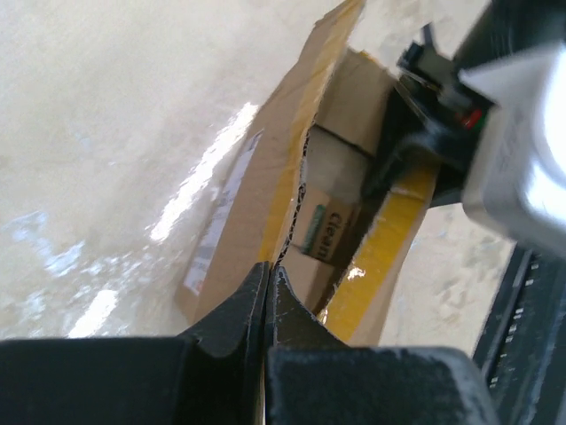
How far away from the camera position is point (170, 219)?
0.311 m

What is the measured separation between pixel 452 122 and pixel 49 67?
321 millimetres

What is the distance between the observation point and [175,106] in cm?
32.5

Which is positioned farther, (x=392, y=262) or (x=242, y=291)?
(x=392, y=262)

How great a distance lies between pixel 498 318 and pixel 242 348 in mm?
464

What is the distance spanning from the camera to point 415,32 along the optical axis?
0.436 m

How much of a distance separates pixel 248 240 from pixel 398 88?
120 mm

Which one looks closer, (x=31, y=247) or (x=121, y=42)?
(x=31, y=247)

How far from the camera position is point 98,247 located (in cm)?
29.0

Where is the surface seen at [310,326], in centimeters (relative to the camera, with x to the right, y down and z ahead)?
(0.7, 2.7, 8.2)

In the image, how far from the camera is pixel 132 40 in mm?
320

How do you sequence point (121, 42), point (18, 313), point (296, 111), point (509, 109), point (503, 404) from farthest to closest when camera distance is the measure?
point (503, 404), point (121, 42), point (18, 313), point (296, 111), point (509, 109)

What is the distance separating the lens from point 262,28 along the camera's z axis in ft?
1.198

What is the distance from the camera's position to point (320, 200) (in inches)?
8.96

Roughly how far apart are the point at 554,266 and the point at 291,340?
53.5 cm

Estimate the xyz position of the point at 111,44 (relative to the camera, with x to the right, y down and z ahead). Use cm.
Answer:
(-15.5, -15.2, 31.3)

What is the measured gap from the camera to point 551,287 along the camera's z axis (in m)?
0.453

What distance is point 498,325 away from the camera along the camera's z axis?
1.385 ft

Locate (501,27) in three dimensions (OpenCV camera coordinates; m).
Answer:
(0.090, -0.076, 0.140)

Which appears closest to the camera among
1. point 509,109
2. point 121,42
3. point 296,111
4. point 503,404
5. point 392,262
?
point 509,109

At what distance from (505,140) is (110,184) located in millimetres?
292

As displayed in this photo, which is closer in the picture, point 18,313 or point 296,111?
point 296,111

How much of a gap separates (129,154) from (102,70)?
79 millimetres
